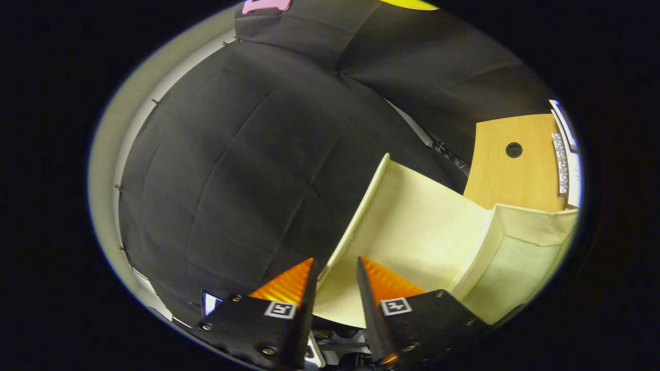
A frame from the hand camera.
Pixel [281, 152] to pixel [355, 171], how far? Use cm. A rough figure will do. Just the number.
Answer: 29
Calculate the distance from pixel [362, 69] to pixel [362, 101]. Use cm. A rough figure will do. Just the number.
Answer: 18
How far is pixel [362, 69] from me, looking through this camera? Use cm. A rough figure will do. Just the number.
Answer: 52
